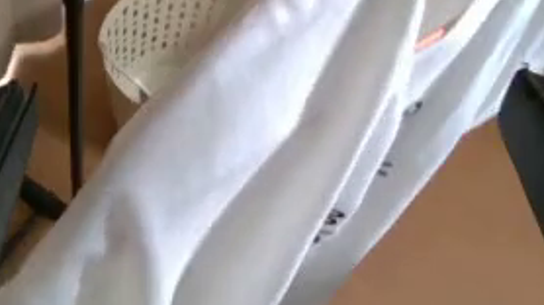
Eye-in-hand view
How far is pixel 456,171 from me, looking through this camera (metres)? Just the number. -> 1.67
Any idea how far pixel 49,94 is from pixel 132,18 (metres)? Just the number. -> 0.31
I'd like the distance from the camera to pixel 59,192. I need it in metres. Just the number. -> 1.42
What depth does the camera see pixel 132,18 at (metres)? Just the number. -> 1.42
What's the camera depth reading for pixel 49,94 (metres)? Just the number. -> 1.55
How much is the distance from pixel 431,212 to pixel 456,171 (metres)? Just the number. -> 0.14
